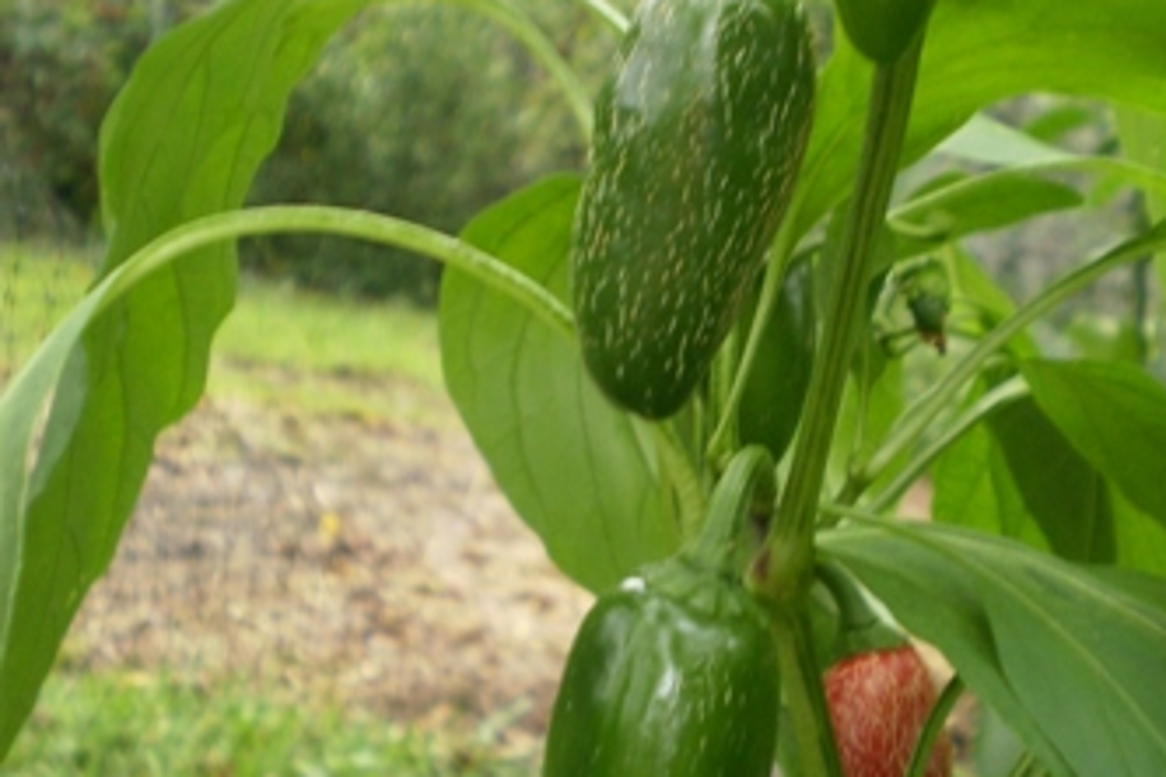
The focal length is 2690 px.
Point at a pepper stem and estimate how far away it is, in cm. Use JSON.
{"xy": [737, 516], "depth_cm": 36.9}
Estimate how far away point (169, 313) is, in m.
0.458
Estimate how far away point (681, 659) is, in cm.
34.7
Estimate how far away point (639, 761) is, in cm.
34.5
